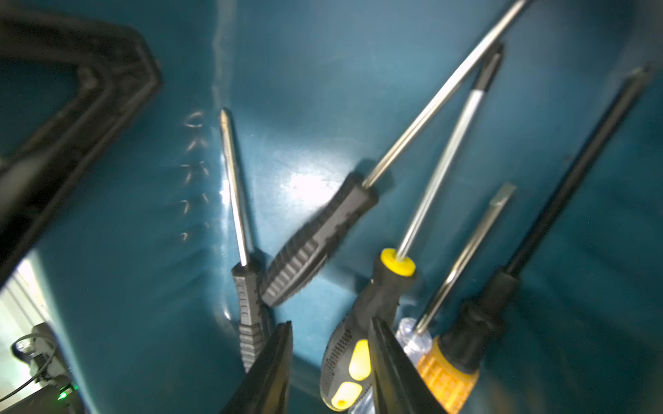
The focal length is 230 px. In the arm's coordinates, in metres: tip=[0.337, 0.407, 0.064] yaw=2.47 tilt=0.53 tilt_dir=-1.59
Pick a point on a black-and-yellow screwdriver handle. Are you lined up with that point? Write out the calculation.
Black-and-yellow screwdriver handle: at (358, 344)
Where the gripper would land: (346, 306)
Gap right in the picture: about 0.008 m
Gap up in the picture: about -0.013 m
Picture right, in the arm's axes = (cos(yaw), sin(yaw)) = (cos(2.47), sin(2.47)) = (-0.783, 0.622)
Picture up, in the arm's axes = (-sin(yaw), cos(yaw)) = (-0.622, -0.783)
Move = gap right * picture right + gap up * picture up = 0.008 * (-0.783, 0.622) + (-0.013) * (-0.622, -0.783) = (0.002, 0.015) m
New position = tip + move = (0.337, 0.407) + (0.002, 0.015) = (0.339, 0.422) m
Distance to move = sqrt(0.002^2 + 0.015^2) = 0.015 m
Lined up (within 0.02 m)? 0.015 < 0.02, so yes
